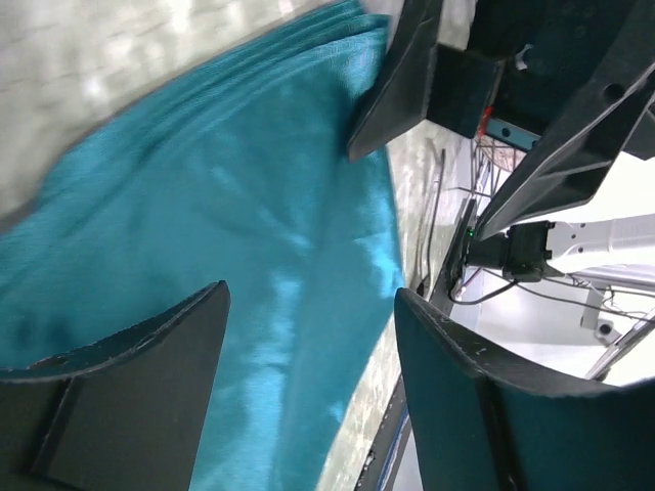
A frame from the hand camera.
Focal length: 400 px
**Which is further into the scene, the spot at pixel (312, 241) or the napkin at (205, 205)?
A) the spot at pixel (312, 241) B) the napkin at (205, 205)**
A) the spot at pixel (312, 241)

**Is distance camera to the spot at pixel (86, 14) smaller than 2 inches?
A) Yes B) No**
B) No

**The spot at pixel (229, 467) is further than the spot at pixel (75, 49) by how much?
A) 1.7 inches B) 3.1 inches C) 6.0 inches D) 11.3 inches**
B) 3.1 inches

